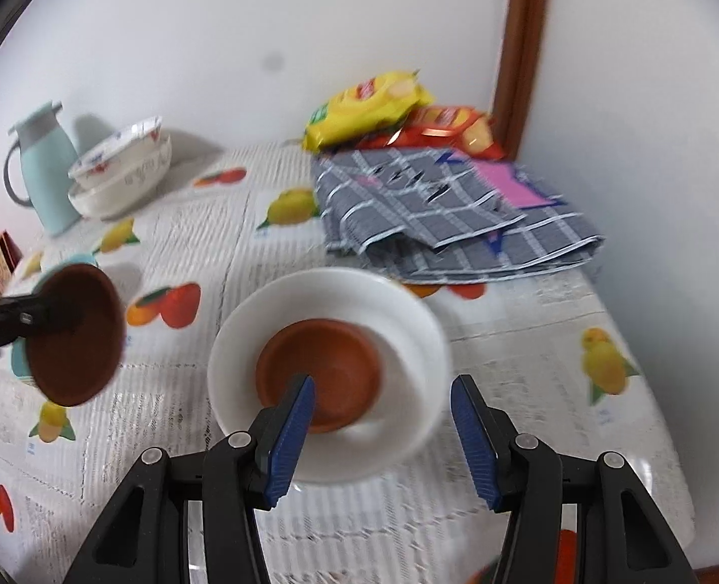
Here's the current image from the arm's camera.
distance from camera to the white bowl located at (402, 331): 17.5cm
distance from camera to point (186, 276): 27.0cm
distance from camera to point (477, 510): 13.8cm
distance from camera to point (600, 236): 22.8cm
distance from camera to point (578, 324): 21.7cm
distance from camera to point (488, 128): 35.5cm
